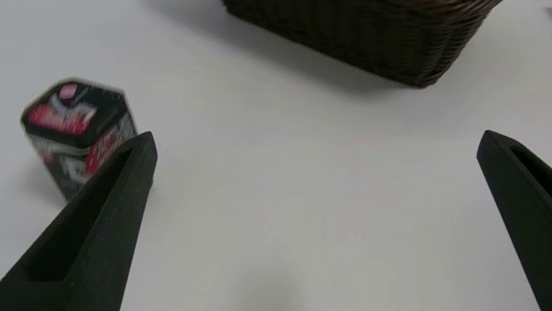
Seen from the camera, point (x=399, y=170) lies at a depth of 29.9cm.
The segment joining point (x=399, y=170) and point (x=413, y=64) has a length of 10.0cm.
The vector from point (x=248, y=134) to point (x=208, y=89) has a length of 6.9cm.
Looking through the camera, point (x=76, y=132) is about 21.3cm away.
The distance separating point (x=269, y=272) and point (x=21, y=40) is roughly 35.6cm.
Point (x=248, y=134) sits 32.6cm from the camera.
